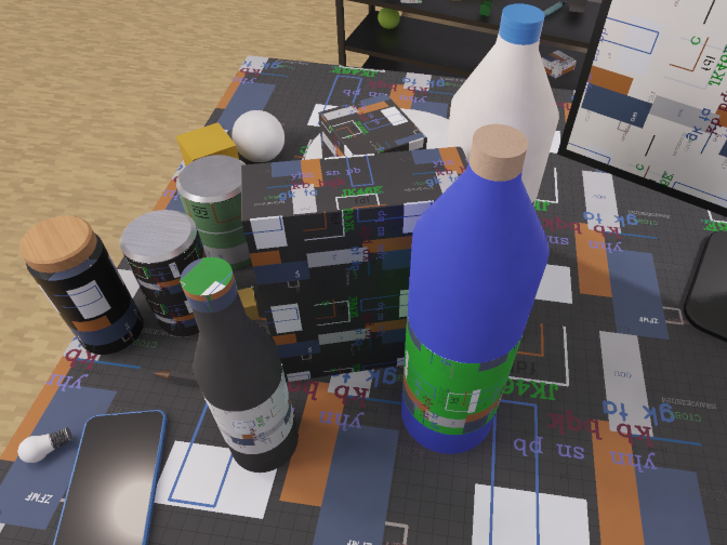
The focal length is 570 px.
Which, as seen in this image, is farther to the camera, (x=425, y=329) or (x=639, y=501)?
(x=639, y=501)

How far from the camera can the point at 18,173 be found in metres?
1.930

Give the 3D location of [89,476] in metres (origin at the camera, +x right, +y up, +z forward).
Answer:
(-0.230, -0.172, 0.502)

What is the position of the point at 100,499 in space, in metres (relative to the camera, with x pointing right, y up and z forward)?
(-0.215, -0.186, 0.489)

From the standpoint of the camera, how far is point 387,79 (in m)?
0.915

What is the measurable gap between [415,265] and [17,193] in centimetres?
188.3

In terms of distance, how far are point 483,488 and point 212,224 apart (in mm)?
366

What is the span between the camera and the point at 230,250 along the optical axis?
2.066 feet

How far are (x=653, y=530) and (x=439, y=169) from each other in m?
0.350

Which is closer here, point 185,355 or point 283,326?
point 283,326

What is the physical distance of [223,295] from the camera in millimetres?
348

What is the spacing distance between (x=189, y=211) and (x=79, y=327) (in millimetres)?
148

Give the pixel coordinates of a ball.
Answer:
(258, 136)

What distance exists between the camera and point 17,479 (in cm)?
51.1

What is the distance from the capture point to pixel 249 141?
735 mm

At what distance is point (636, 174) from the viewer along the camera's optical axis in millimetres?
601

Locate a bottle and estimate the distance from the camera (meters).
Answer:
(471, 294), 0.336 meters

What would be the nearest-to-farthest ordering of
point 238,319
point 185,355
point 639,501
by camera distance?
point 238,319 < point 639,501 < point 185,355

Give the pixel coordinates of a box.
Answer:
(340, 252)

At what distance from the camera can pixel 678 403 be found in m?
0.535
